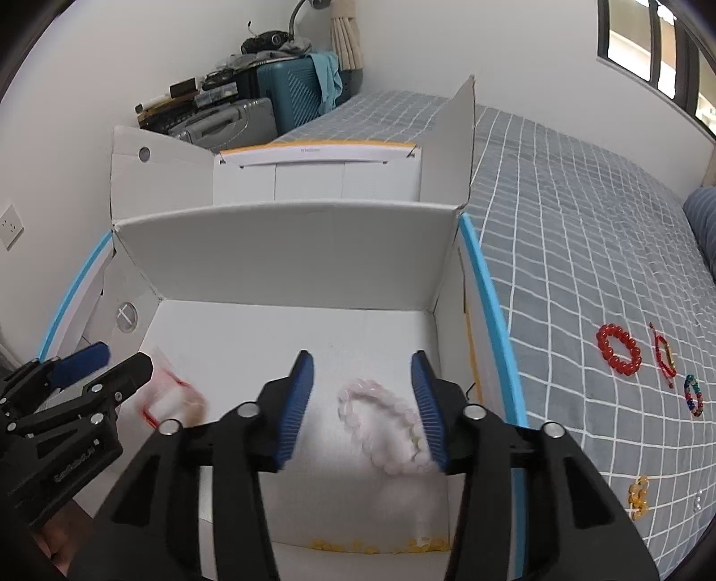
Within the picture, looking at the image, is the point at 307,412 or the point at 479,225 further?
the point at 479,225

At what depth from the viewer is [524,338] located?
245 millimetres

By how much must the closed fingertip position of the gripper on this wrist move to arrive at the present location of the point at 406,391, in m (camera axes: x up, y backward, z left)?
(-0.047, -0.088, -0.033)

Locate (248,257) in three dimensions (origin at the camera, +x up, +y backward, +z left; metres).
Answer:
(0.030, -0.226, 0.103)

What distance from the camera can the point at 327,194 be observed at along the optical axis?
1.318 feet

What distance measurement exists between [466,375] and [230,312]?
239mm

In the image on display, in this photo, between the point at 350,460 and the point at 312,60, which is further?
the point at 312,60

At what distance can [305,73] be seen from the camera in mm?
719

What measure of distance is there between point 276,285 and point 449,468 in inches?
8.88

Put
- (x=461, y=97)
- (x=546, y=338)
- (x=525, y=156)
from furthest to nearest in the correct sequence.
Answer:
(x=525, y=156), (x=546, y=338), (x=461, y=97)

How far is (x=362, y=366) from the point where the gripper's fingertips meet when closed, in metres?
0.109

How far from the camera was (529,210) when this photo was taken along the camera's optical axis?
436 millimetres

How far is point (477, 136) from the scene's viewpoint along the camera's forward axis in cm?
70.2

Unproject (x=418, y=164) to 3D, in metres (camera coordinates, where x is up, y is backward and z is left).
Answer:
(0.195, -0.388, -0.082)

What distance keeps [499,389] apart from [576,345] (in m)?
0.216

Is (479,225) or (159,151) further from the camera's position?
(479,225)

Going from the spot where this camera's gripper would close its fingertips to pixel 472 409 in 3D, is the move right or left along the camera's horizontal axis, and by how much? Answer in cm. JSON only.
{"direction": "right", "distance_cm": 3.2}

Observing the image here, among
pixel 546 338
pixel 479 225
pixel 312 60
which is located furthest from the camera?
pixel 312 60

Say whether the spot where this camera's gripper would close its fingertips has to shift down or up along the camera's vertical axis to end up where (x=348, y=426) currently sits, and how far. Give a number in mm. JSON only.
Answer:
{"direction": "down", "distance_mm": 70}

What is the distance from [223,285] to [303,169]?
235 millimetres

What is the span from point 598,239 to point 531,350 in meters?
0.363

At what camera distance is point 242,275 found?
0.803ft

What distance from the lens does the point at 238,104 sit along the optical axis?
625mm

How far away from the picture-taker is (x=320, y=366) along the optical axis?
0.769ft

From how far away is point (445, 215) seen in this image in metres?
0.187

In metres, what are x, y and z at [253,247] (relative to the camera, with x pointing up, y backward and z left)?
(0.037, -0.218, 0.094)

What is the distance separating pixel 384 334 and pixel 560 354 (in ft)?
0.620
